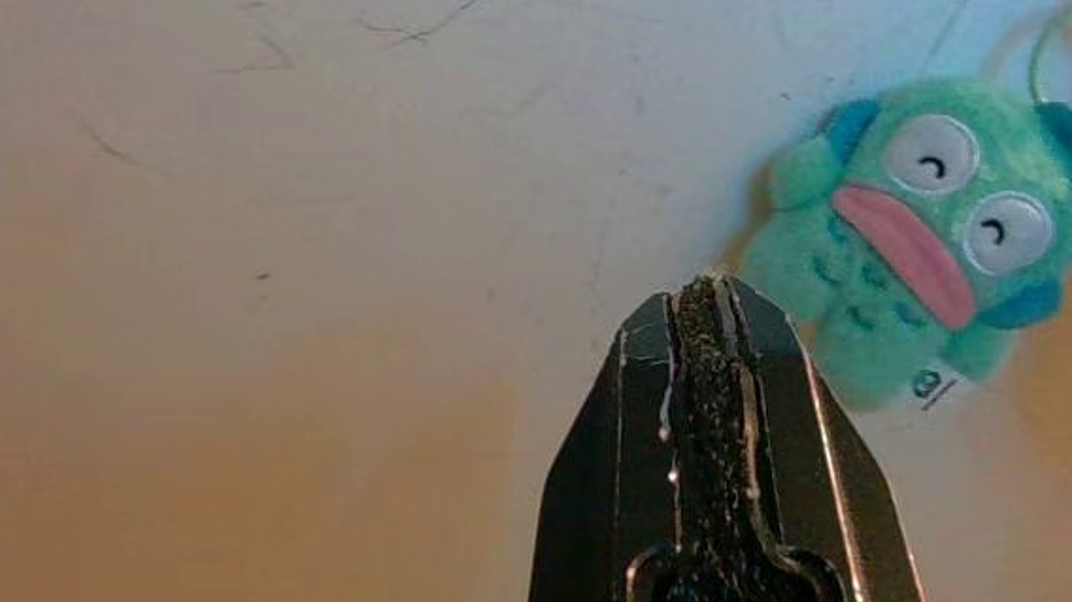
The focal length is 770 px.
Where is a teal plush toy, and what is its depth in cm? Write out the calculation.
Pixel: (925, 234)
Edges: (817, 324), (1069, 107)
Size in the image = sqrt((1069 - 817)^2 + (324 - 107)^2) = 333 px
Actual size ≈ 8.7 cm
Depth = focal length * actual size / size in the image = 770 * 8.7 / 333 = 20.1 cm
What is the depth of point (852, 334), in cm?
21.6
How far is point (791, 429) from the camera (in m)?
0.076
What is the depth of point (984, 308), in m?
0.208
